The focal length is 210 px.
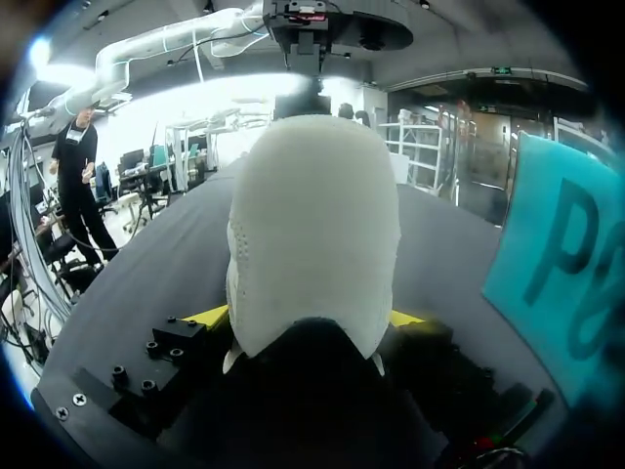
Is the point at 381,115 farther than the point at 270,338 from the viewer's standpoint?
Yes

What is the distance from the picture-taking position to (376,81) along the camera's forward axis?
4056 millimetres

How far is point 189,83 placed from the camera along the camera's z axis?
2.787 metres

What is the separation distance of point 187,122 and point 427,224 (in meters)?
2.066

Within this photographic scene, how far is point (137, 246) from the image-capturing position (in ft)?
0.733

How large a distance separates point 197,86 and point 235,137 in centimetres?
147.5

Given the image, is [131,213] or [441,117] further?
[441,117]

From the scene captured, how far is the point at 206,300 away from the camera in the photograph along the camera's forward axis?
14.8 cm

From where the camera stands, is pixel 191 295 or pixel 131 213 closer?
pixel 191 295

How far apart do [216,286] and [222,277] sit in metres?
0.013

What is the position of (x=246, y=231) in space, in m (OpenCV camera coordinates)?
(-0.018, -0.002, 0.062)

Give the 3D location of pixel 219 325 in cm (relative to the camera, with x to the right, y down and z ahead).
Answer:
(-4.0, 4.1, 8.4)

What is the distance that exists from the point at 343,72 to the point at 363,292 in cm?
557.1

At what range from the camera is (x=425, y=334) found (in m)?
0.069

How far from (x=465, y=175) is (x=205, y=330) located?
3978mm

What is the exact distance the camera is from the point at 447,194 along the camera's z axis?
293.5cm

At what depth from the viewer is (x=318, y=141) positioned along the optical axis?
5.4 cm

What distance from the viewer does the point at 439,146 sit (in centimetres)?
266.6

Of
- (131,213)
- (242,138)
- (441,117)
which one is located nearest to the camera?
(131,213)

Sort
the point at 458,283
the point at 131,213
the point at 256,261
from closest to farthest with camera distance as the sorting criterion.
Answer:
the point at 256,261
the point at 458,283
the point at 131,213

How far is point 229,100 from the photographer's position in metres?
1.278

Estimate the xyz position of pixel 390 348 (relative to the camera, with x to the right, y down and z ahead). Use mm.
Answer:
(38, 51, 78)

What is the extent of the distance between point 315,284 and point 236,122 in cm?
330.1
